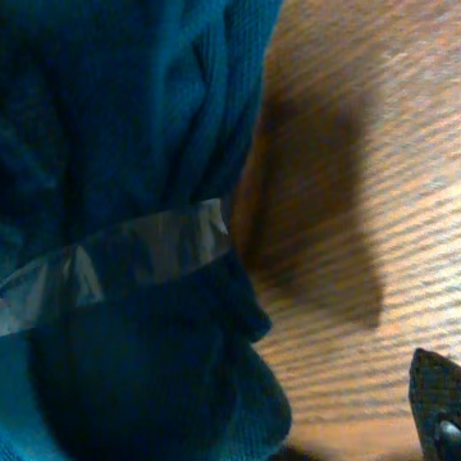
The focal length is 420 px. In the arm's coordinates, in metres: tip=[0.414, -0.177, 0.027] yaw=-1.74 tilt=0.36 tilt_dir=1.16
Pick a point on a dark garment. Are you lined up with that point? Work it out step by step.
Dark garment: pixel (53, 135)
Going straight down, the gripper lands at: (174, 381)
Offset right in the image ~ -0.024 m
Offset up in the image ~ 0.055 m
Image right, in the arm's axes = (cos(yaw), sin(yaw)) = (cos(-1.74), sin(-1.74)) = (-0.168, -0.986)
Image up, in the arm's axes = (-sin(yaw), cos(yaw)) = (0.986, -0.168)
Move = offset right * image right + offset up * image up = -0.024 * (-0.168, -0.986) + 0.055 * (0.986, -0.168) = (0.058, 0.014) m
New position = tip + move = (0.414, -0.177) + (0.058, 0.014) = (0.472, -0.163) m
Distance to move = sqrt(0.058**2 + 0.014**2) = 0.060 m
Lined up (within 0.02 m)? 0.060 >= 0.02, so no
